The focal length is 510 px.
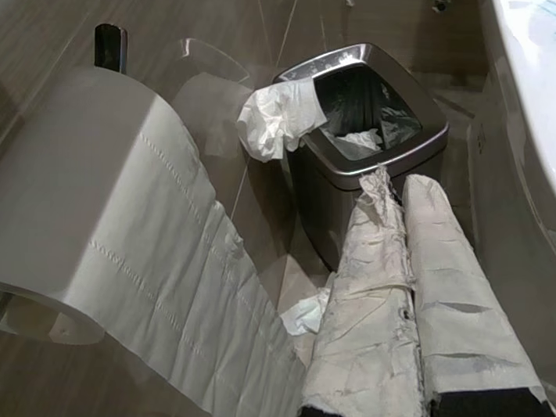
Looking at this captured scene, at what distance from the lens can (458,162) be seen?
0.965 m

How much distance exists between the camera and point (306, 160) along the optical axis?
650 mm

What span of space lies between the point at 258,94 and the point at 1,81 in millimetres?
422

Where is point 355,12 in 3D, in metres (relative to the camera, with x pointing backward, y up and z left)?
(-1.045, 0.404, -0.162)

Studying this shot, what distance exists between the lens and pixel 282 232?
843 mm

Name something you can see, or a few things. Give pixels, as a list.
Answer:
- waste bin (362, 132)

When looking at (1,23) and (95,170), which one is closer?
(95,170)

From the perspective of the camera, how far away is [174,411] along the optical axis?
1.594ft

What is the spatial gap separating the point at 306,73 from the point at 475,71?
1.829 feet

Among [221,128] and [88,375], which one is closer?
[88,375]

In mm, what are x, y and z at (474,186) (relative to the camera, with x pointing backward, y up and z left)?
(-892, 40, -360)

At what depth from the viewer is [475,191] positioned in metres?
0.877

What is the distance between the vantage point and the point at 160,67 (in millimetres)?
426

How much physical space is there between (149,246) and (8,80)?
12.7 centimetres

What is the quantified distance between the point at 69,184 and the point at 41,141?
0.082 feet

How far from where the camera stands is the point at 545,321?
0.638 metres

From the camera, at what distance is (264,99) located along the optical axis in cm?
66.7

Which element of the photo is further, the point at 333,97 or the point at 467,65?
the point at 467,65
